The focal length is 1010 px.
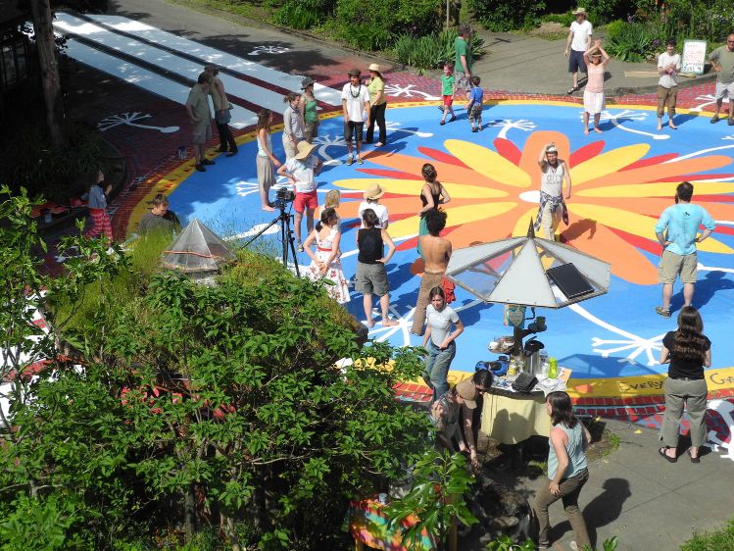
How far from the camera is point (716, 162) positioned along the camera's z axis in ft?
58.0

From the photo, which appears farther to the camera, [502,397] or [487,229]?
[487,229]

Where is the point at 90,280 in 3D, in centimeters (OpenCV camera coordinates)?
(-235, 5, 857)

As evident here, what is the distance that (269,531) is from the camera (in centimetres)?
867

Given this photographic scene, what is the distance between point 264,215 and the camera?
1647 cm

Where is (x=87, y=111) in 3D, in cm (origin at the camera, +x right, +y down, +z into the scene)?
(-608, -358, 2196)

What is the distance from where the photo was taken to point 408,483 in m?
8.44

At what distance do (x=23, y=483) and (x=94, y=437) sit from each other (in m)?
0.61

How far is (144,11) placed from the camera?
31.1 metres

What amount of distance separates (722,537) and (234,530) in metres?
4.14

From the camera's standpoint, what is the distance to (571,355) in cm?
1225

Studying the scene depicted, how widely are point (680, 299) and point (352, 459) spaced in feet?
22.7

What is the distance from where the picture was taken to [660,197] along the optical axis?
16560 millimetres

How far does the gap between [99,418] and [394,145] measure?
1248 centimetres

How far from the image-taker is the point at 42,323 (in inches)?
493

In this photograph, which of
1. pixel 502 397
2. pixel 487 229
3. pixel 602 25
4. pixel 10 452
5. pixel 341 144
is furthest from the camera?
pixel 602 25

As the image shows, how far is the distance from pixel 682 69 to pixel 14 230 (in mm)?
17843

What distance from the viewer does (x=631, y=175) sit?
17435 mm

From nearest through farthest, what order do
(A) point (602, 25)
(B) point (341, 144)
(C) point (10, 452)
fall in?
1. (C) point (10, 452)
2. (B) point (341, 144)
3. (A) point (602, 25)

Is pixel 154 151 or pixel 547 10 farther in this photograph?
pixel 547 10

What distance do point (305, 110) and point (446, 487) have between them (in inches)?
444

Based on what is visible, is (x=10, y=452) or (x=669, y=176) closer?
(x=10, y=452)

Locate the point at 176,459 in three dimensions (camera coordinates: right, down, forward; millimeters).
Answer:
(-1458, 1409, 7731)
